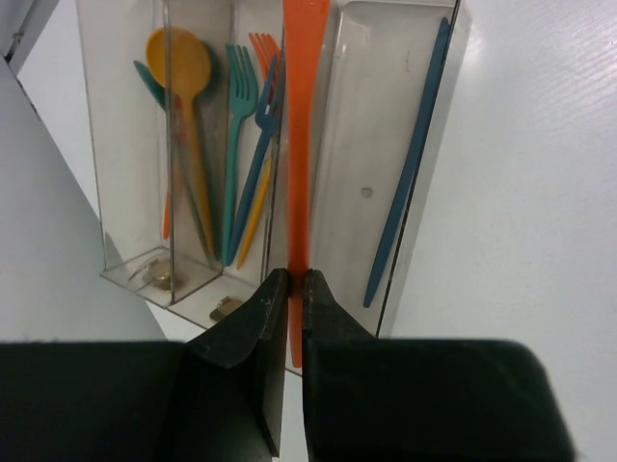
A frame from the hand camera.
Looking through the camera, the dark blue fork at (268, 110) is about 10.0 inches away.
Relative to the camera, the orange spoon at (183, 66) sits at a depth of 9.1 inches.
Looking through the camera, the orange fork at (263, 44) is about 9.8 inches away.
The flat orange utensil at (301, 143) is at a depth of 4.6 inches.
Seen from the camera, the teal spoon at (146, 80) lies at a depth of 10.7 inches.
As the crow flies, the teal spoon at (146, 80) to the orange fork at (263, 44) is 3.6 inches.
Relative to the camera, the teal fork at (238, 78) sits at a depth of 10.4 inches.
